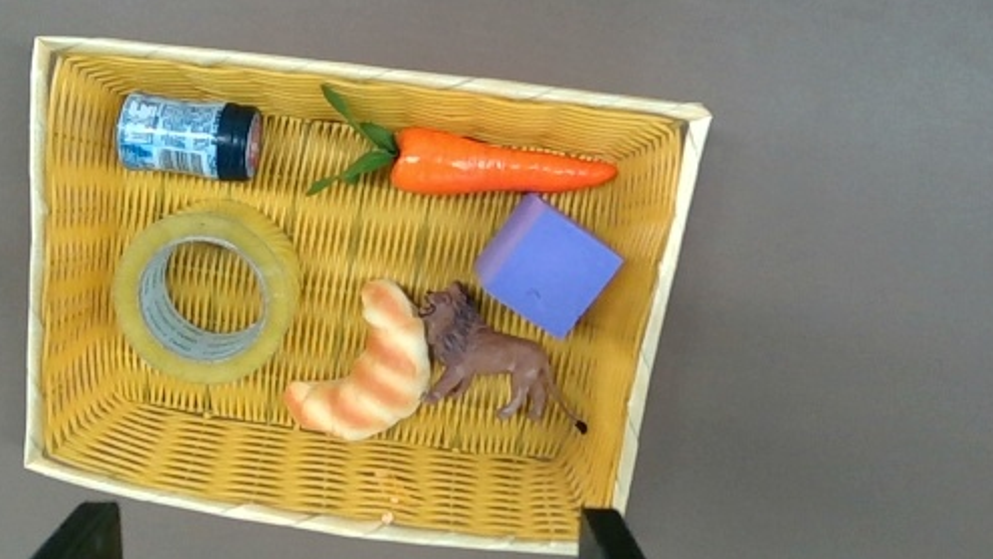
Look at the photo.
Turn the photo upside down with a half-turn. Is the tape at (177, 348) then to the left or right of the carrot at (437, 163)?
Right.
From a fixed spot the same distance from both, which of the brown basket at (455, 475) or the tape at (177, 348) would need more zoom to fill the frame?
The tape.
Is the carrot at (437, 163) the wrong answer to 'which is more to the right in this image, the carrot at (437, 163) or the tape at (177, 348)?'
No.
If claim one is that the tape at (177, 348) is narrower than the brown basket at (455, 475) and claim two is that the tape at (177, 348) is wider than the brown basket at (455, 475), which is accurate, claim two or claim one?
Claim one.
